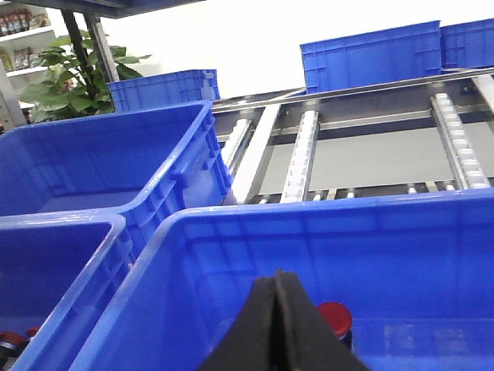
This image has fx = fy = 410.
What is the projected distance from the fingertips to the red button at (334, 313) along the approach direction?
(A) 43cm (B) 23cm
(B)
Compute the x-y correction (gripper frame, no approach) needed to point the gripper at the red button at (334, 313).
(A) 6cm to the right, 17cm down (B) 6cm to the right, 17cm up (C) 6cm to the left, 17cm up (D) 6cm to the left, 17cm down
(A)
